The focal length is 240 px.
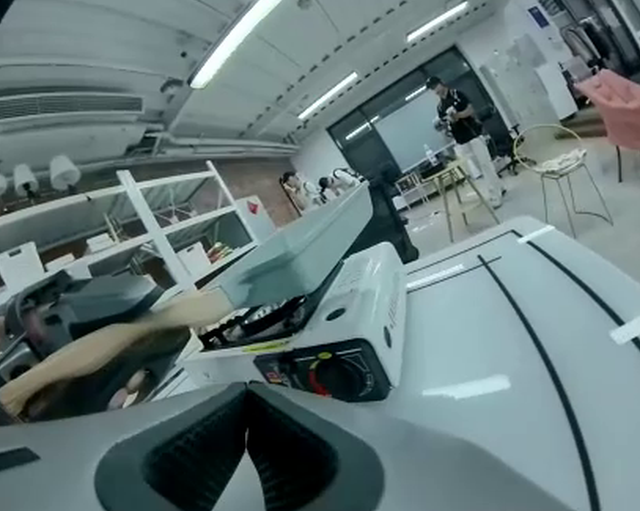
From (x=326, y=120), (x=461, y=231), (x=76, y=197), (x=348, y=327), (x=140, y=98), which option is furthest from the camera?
(x=326, y=120)

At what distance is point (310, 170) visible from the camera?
4811 millimetres

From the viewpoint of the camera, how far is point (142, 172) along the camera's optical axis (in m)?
2.137

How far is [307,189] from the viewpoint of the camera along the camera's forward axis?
333.5 centimetres

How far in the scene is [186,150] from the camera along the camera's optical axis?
8.147ft

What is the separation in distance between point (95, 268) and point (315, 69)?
3912 millimetres

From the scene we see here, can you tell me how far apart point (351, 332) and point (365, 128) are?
5187mm

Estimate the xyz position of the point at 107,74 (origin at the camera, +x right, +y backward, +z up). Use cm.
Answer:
(-160.1, -117.0, 155.9)

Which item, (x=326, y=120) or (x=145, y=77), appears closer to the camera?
(x=145, y=77)

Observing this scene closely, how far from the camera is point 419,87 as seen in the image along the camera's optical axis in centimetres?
424.1

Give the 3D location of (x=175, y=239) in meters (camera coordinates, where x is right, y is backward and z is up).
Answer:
(-1.278, -1.860, 0.153)

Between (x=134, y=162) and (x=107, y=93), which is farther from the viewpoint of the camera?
(x=134, y=162)

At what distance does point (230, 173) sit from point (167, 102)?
4.972 feet

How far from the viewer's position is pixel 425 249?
2636 millimetres

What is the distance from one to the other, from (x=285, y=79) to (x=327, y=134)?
5.695ft

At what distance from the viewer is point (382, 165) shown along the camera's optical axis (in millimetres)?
4575

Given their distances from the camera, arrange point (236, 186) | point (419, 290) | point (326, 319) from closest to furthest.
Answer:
point (326, 319)
point (419, 290)
point (236, 186)

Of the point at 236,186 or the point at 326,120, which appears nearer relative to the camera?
the point at 236,186

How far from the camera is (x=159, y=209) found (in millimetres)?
1992

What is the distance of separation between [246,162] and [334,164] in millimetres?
1766

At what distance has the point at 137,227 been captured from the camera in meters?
1.844

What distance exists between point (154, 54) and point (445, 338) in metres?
2.565

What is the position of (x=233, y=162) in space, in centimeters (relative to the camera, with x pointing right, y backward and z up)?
(-136.0, -360.7, 156.0)
